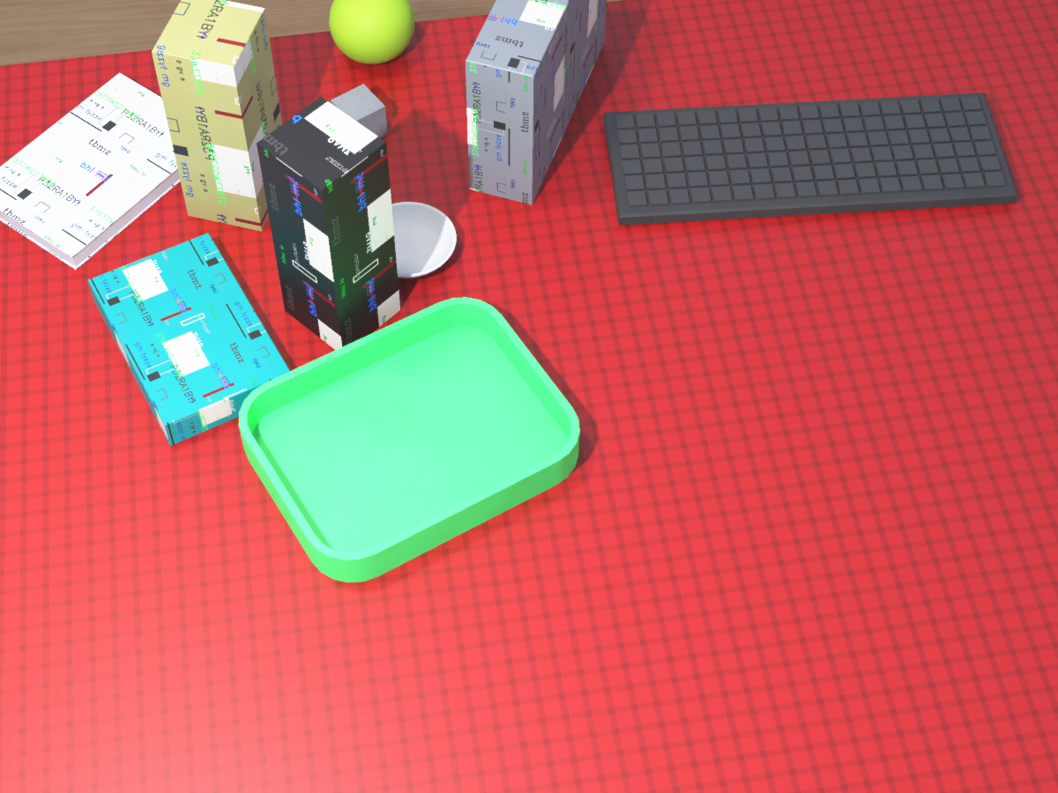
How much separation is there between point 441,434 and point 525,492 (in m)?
0.09

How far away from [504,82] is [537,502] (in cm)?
35.4

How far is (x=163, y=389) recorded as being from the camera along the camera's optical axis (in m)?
1.42

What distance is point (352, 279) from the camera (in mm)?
1421

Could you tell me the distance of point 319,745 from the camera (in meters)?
1.28

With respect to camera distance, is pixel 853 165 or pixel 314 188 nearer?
pixel 314 188

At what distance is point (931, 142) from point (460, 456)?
0.54m

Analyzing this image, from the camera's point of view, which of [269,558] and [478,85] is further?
[478,85]

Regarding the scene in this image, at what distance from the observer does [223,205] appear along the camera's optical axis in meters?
1.55

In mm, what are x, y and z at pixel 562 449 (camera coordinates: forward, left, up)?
(1387, -27, -42)

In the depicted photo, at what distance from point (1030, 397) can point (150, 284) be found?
74.0cm

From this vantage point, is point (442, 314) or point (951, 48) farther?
point (951, 48)

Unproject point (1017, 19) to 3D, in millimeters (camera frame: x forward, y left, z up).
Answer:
(1728, -478, 369)

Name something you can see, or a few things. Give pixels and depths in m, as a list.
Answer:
- keyboard [806, 159]: 1.594 m

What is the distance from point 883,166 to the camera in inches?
62.60

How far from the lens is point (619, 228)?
1.57 metres

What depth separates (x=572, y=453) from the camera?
1395mm

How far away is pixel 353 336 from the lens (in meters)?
1.48
